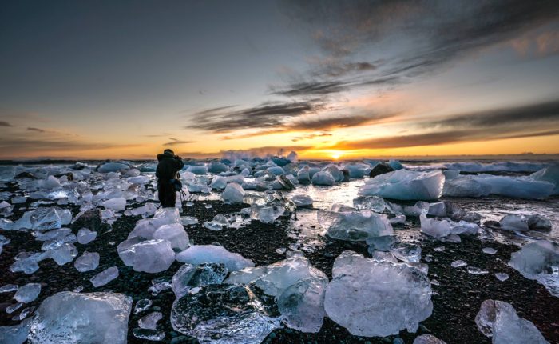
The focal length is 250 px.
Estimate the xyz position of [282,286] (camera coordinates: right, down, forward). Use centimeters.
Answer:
(2, 81, 179)

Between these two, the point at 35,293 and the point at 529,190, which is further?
the point at 529,190

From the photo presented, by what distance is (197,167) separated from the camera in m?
13.9

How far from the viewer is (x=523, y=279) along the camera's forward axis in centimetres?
206

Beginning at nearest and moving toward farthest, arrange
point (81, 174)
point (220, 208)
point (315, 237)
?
point (315, 237) < point (220, 208) < point (81, 174)

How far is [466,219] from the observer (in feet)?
12.1

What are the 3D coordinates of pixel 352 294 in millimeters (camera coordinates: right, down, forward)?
(460, 771, 1588)

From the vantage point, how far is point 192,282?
1.83 metres

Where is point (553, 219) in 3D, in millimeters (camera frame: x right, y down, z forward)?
(4412, 766, 4070)

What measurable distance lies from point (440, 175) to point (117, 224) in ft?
19.9

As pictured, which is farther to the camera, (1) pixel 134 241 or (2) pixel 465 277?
(1) pixel 134 241

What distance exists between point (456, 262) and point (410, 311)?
1.18m

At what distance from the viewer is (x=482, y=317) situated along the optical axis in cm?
154

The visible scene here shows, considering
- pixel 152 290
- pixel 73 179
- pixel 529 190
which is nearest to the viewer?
pixel 152 290

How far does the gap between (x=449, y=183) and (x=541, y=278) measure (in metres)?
5.38

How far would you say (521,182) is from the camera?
623 centimetres

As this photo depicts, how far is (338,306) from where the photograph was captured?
5.14ft

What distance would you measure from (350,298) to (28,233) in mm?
3854

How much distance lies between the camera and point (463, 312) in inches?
64.0

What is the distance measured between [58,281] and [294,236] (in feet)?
7.40

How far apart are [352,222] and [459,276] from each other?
43.0 inches

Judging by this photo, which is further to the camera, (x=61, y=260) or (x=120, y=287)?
(x=61, y=260)

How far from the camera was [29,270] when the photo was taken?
212 cm
